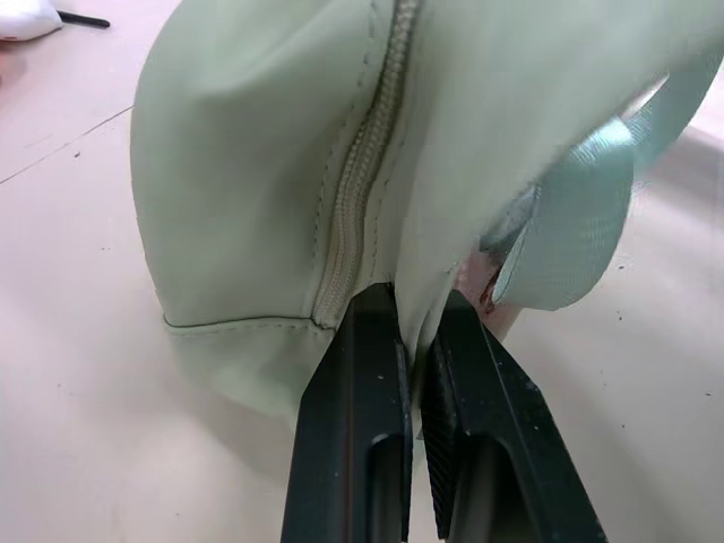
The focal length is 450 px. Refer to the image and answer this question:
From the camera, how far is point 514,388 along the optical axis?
0.209ft

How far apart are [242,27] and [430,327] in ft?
0.20

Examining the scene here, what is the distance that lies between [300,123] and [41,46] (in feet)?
1.19

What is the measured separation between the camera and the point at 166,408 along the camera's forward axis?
173 millimetres

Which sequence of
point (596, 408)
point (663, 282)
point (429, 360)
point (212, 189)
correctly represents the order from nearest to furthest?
point (429, 360), point (212, 189), point (596, 408), point (663, 282)

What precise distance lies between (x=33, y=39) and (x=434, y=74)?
395mm

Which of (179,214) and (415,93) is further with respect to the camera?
(179,214)

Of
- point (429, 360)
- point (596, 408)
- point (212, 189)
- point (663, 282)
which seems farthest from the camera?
point (663, 282)

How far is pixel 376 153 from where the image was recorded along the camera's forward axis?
8.4cm

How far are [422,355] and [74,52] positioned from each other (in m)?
0.38

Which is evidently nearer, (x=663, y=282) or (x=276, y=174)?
(x=276, y=174)

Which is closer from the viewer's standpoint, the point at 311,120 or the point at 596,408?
the point at 311,120

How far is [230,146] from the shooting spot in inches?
3.35

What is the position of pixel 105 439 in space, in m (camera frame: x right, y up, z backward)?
(-0.097, -0.064, -0.166)

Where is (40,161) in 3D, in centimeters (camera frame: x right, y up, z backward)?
(-18.7, 6.2, -25.6)

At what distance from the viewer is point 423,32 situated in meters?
0.07

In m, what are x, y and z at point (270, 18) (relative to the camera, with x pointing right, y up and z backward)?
(-0.016, 0.043, -0.076)

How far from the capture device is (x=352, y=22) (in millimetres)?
70

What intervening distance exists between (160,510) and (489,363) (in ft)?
0.47

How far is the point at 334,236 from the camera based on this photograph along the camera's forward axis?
0.10 m

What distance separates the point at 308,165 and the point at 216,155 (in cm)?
1.8

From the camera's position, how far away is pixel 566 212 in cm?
9.1

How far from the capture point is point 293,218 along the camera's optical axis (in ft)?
0.32
